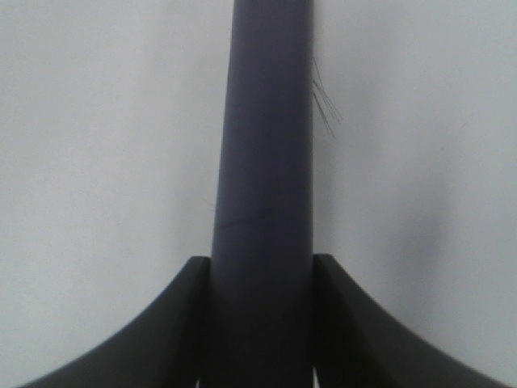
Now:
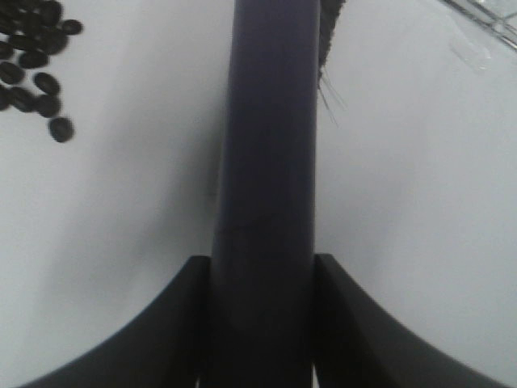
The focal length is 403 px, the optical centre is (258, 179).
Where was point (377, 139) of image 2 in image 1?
[125, 58]
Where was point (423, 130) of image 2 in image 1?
[174, 36]
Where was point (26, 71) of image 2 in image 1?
out of view
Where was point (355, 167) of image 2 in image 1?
[111, 90]
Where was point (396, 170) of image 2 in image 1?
[156, 81]
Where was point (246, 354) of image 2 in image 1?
moved
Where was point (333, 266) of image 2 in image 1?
on the gripper
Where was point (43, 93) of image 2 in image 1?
out of view
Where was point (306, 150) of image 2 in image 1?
moved
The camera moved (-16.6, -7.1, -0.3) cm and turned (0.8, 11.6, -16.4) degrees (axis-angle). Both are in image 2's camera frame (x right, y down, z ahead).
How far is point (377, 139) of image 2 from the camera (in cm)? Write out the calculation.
In image 1: (125, 58)
Lens distortion: small
With the camera's turn undone = (125, 58) rotated by (-0.8, -11.6, 16.4) degrees = (73, 7)
Parallax in x = 73 - 377 = -304 px
Pixels from centre = 73 - 258 = -185 px
Depth = (focal length * move right - pixels from centre * move ahead) / parallax = (403 * (-16.6) - (-185) * (-0.3)) / (-304) = (-6689.8 - 55.5) / (-304) = -6745.3 / (-304) = 22.2 cm
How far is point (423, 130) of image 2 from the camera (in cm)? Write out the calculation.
In image 1: (174, 36)
Lens distortion: small
With the camera's turn undone = (174, 36) rotated by (-0.8, -11.6, 16.4) degrees = (132, 4)
Parallax in x = 132 - 423 = -291 px
Pixels from centre = 132 - 258 = -126 px
Depth = (focal length * move right - pixels from centre * move ahead) / parallax = (403 * (-16.6) - (-126) * (-0.3)) / (-291) = (-6689.8 - 37.8) / (-291) = -6727.6 / (-291) = 23.1 cm
